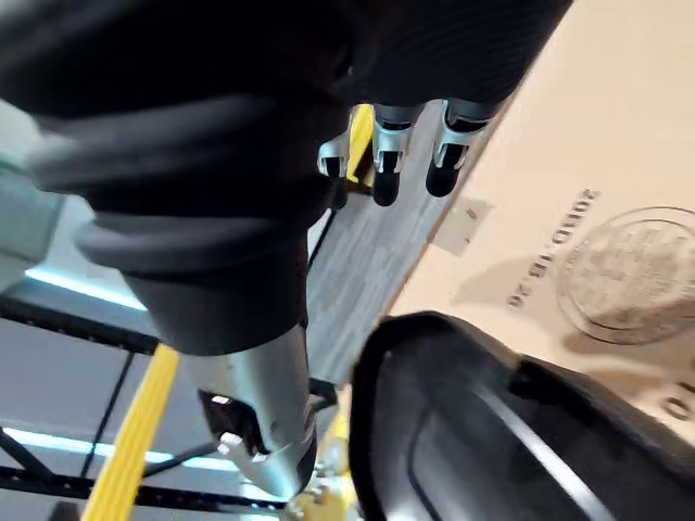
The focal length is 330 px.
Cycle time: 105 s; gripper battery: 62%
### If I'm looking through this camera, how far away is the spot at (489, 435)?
It's 149 millimeters away.

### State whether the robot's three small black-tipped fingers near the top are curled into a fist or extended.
Extended

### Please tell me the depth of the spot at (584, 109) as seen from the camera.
It's 192 millimeters away.

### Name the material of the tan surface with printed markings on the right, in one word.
Cardboard

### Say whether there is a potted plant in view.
No, there isn't.

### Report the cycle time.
105 s

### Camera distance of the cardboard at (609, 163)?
It's about 165 millimeters away.

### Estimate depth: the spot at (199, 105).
Its depth is about 41 millimeters.

